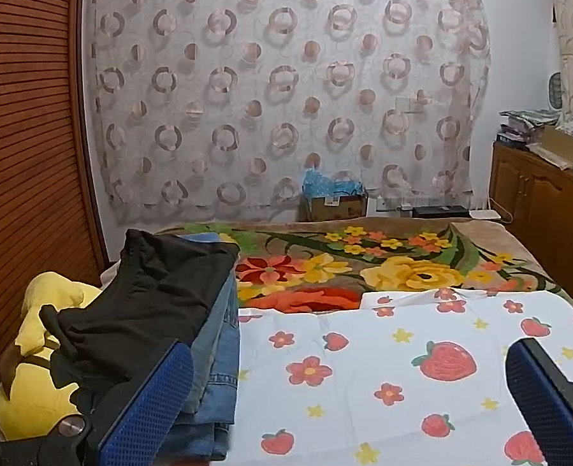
[request] distance camera the surface at (x=477, y=198)
Answer in feet. Return JSON.
[reply] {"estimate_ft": 7.0}
[request] What is the depth value of the surface at (x=382, y=274)? Answer in feet. Return JSON.
[reply] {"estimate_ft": 3.8}
[request] Which has the larger distance to the camera, the surface at (x=382, y=37) or the surface at (x=197, y=219)? Return JSON.
[reply] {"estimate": "surface at (x=197, y=219)"}
[request] Estimate the camera's range to the surface at (x=511, y=426). Answer in feet. Return JSON.
[reply] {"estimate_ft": 1.1}
[request] How far would I have to move to get from the surface at (x=197, y=219) to the surface at (x=511, y=426) in a straight line? Answer in feet. Return JSON.
[reply] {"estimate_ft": 6.7}
[request] What's the distance from my viewpoint to the surface at (x=231, y=54)? Answer in feet. Return JSON.
[reply] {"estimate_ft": 6.1}
